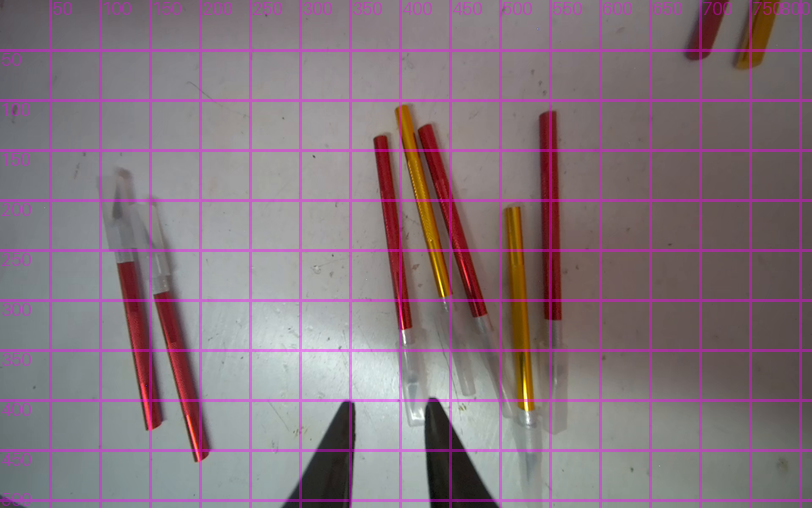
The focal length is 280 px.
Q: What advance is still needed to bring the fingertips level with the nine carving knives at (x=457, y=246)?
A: Roughly 2.8 inches.
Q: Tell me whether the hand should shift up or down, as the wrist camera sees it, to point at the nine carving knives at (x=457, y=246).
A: Up, as the camera sees it.
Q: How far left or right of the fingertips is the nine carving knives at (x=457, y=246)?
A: Approximately 1.3 inches to the right.
